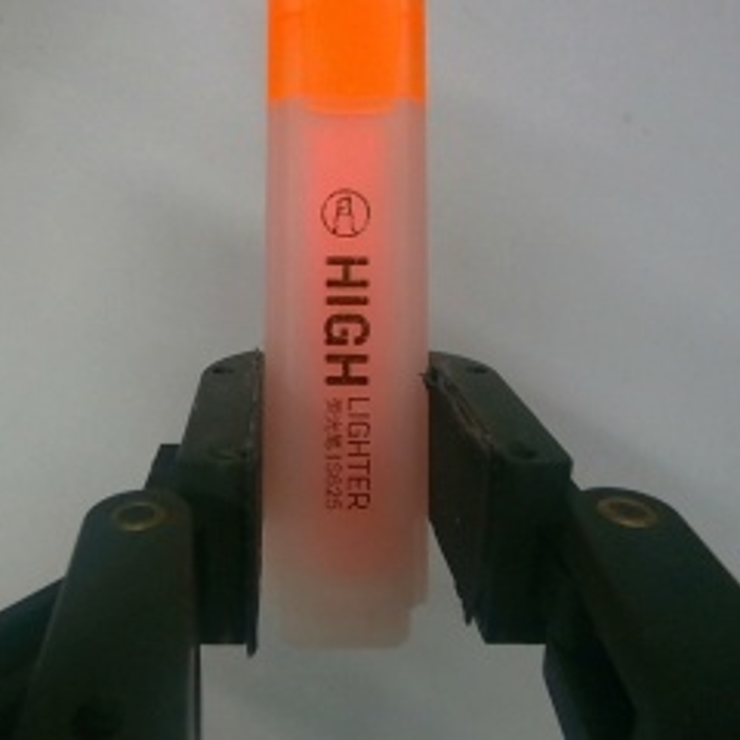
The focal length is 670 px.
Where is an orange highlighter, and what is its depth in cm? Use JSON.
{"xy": [346, 84], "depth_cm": 8.7}
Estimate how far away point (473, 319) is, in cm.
16.7
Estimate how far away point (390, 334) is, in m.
0.090
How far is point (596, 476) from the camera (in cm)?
15.6
